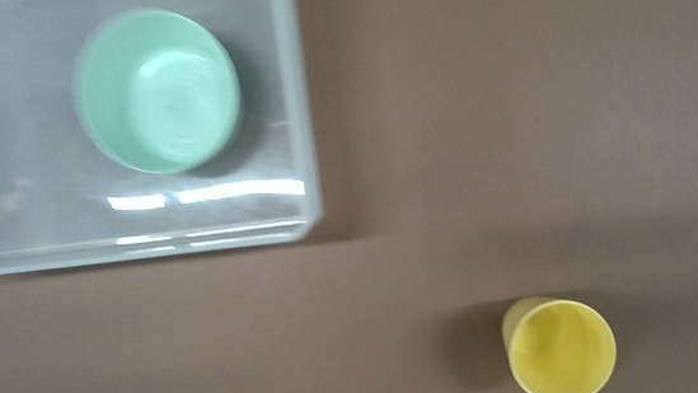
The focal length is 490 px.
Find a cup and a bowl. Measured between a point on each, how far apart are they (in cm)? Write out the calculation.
Cup: at (561, 350), depth ≈ 39.8 cm
Bowl: at (157, 89), depth ≈ 40.6 cm
Gap across the image ≈ 39.6 cm
Depth gap = 40.6 - 39.8 = 0.8 cm
Distance = sqrt(gap across the image^2 + depth gap^2) = sqrt(39.6^2 + 0.8^2) = 39.6 cm
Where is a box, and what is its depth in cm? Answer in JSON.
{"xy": [295, 149], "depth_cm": 41.1}
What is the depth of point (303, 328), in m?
0.43
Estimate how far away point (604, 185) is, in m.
0.41
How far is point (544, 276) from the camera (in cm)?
42.3
